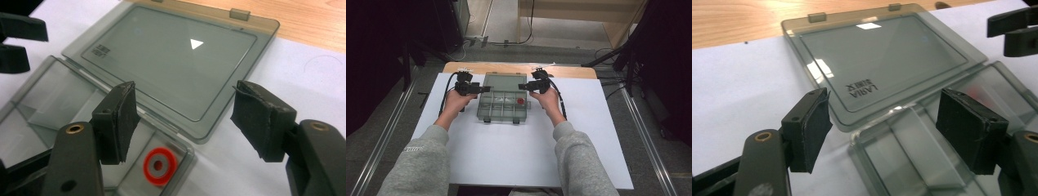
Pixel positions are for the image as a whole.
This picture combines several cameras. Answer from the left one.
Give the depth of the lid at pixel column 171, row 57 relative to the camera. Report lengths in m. 0.196 m
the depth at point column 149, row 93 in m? 0.185 m
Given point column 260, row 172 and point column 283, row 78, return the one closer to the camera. point column 260, row 172
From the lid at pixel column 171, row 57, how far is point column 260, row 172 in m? 0.137 m
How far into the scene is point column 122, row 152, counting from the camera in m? 0.078 m
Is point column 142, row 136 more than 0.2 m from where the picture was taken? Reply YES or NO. NO
